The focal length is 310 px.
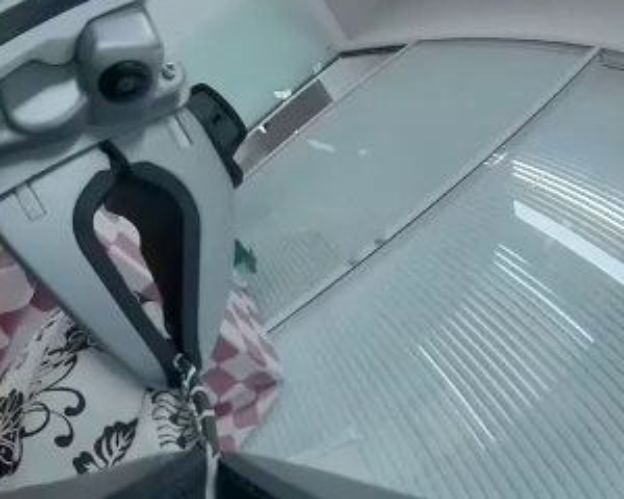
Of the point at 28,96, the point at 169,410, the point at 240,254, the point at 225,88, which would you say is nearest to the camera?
the point at 28,96

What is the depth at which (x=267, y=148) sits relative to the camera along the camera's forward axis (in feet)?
9.05

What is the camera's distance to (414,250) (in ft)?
2.95

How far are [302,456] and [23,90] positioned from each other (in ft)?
2.20

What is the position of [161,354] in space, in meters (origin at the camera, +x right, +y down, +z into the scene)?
(-0.059, 0.042, 0.110)

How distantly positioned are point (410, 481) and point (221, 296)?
603mm

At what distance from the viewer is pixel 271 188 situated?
1.61 metres

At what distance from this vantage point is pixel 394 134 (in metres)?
1.36

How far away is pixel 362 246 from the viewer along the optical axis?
993mm

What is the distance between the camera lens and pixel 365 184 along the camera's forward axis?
1217mm

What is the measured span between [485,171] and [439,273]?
15.38 inches

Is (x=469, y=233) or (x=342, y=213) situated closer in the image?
(x=469, y=233)

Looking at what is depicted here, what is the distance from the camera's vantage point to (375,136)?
1433 mm

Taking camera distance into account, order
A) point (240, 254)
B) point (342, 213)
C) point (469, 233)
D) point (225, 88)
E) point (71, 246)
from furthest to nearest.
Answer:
1. point (225, 88)
2. point (342, 213)
3. point (240, 254)
4. point (469, 233)
5. point (71, 246)

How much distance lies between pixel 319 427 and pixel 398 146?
1.07m

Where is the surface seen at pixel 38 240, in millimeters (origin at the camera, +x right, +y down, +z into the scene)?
(-92, -7, 80)

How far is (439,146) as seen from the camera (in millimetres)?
1151

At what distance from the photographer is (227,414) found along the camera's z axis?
700mm

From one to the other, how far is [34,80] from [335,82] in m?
3.00

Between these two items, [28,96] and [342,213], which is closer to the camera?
[28,96]

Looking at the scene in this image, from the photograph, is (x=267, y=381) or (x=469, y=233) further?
(x=469, y=233)

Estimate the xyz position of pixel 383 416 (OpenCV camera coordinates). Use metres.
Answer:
(0.168, 0.344, 0.624)

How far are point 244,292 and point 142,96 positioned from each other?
940mm
